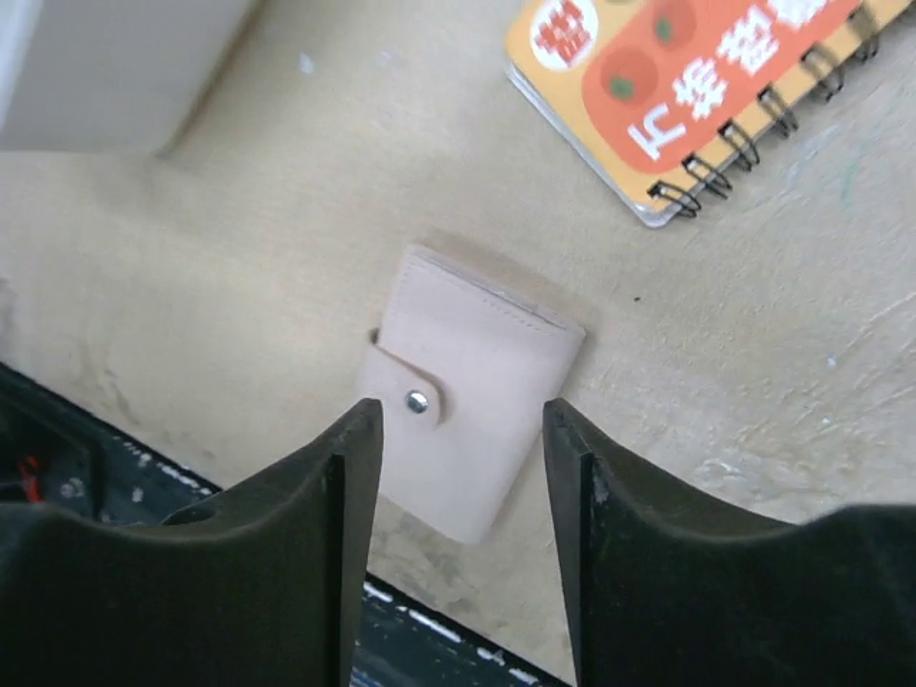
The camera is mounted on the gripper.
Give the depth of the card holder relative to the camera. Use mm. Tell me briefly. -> About 210 millimetres from the camera.
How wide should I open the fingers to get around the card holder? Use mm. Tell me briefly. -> The card holder: about 75 millimetres.
